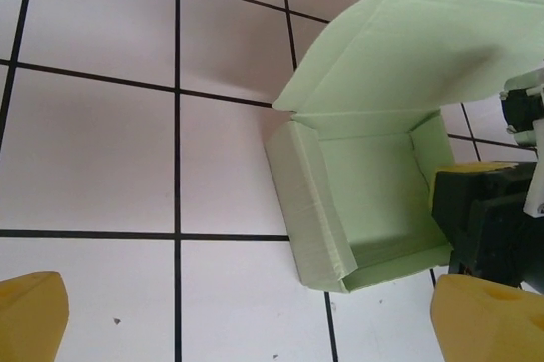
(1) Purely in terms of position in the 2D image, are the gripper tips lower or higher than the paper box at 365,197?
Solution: Lower
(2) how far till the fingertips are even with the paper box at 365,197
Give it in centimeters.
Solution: 18.7
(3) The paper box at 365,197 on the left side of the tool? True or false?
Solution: False
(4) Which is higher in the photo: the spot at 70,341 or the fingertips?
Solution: The fingertips
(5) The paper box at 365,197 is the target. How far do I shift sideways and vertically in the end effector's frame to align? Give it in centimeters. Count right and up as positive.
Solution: 9.1, -9.6
